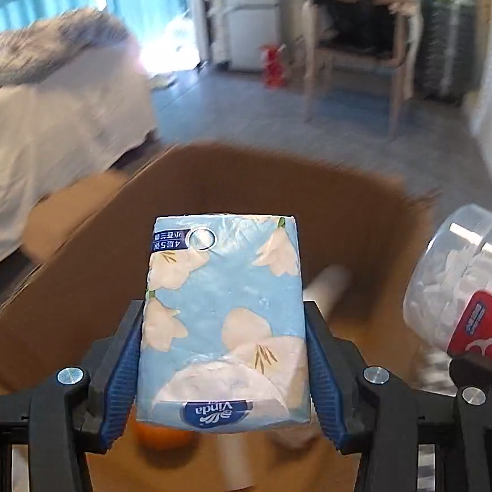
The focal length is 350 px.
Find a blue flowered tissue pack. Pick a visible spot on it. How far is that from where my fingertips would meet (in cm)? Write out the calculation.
Where the fingertips would meet: at (221, 312), depth: about 13.1 cm
Blue flowered tissue pack: at (224, 358), depth: about 9.3 cm
Ahead = object depth - fingertip depth = 9.3 - 13.1 = -3.8 cm
Right of the fingertips: about 0.1 cm
Down from the fingertips: about 0.4 cm
Total distance = sqrt(ahead^2 + right^2 + down^2) = sqrt((-3.8)^2 + 0.1^2 + 0.4^2) = 3.8 cm
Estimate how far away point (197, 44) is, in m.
2.45
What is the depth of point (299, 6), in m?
2.18
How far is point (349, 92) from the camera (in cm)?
201.9
